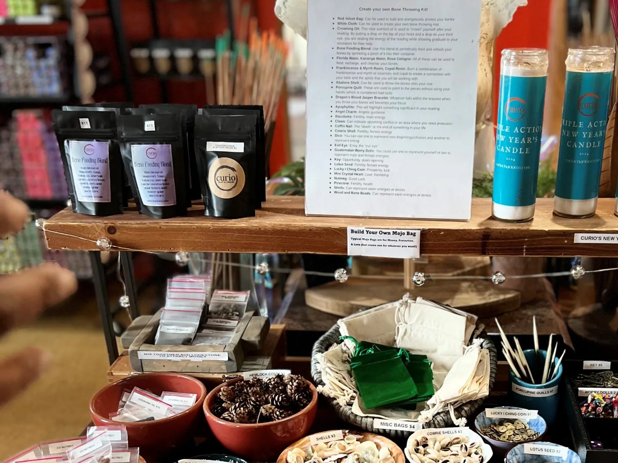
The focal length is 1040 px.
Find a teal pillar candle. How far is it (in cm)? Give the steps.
Pixel: (519, 133)
Endpoints: (511, 218), (525, 49)
Size in pixels = √((525 − 511)² + (218 − 49)²) = 170 px
Physical size ≈ 19.5 cm
Distance from the camera = focal length × physical size ÷ size in pixels = 1040 × 19.5 ÷ 170 = 119.3 cm
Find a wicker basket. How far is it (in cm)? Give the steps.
Pixel: (367, 422)
Endpoints: (312, 380), (484, 403)
Size in pixels = √((484 − 312)² + (403 − 380)²) = 174 px
Physical size ≈ 22.3 cm
Distance from the camera = focal length × physical size ÷ size in pixels = 1040 × 22.3 ÷ 174 = 133.3 cm
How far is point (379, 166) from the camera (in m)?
1.256
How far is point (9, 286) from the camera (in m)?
0.642
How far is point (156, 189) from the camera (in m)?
1.284
